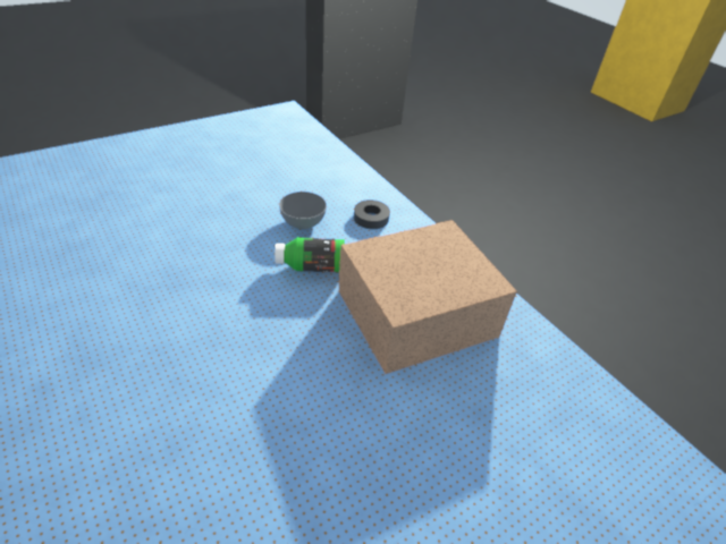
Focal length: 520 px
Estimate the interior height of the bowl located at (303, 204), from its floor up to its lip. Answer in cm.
3.5 centimetres
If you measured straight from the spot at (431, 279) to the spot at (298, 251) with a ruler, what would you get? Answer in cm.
21.6 centimetres
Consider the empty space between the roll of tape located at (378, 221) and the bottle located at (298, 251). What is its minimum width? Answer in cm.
9.1 centimetres
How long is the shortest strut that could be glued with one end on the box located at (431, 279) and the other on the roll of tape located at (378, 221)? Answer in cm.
12.3 centimetres
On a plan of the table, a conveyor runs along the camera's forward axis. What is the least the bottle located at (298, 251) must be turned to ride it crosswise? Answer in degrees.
2 degrees
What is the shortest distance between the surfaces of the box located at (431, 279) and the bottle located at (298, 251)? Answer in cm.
2.3 centimetres
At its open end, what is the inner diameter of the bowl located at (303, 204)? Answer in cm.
7.9 centimetres
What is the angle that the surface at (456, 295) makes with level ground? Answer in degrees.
0 degrees
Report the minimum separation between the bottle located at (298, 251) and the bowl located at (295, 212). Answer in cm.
4.9 centimetres
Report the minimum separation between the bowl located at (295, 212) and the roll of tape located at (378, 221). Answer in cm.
5.3 centimetres
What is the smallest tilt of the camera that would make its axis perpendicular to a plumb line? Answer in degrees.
42 degrees
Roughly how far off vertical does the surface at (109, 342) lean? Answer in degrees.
90 degrees
